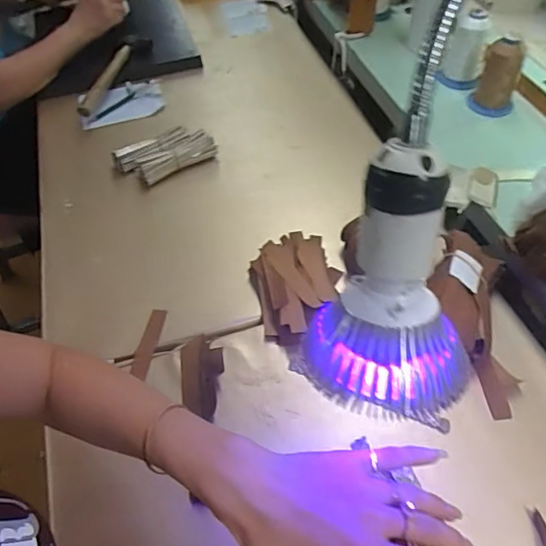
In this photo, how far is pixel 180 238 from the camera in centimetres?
69.5

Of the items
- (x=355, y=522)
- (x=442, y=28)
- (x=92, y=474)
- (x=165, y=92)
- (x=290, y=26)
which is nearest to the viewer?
(x=442, y=28)

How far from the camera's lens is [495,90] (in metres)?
0.754

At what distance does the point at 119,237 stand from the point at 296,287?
0.275 m

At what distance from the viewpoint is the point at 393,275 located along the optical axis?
24.2 cm

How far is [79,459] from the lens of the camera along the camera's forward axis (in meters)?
0.489

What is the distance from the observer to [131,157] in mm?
741

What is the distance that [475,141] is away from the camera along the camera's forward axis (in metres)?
0.805

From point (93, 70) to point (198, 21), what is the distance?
0.914 feet

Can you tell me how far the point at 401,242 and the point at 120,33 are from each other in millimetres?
852

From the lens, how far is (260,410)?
20.44 inches

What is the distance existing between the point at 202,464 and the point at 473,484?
298mm

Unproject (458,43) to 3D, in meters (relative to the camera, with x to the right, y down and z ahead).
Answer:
(0.290, -0.359, 0.787)

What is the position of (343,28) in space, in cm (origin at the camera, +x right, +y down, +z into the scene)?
(12.9, -44.8, 92.2)

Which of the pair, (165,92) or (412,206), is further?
(165,92)

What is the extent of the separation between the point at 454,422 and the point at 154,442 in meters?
0.315

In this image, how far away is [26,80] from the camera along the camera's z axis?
848 millimetres

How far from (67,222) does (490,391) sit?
1.912 ft

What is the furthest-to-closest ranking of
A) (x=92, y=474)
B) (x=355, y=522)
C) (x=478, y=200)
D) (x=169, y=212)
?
(x=169, y=212) → (x=478, y=200) → (x=92, y=474) → (x=355, y=522)

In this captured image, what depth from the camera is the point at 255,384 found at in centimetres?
53.8

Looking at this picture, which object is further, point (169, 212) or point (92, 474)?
point (169, 212)

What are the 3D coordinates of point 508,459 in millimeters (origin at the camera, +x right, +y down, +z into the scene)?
(226, 179, 482)

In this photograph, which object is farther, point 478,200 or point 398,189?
point 478,200
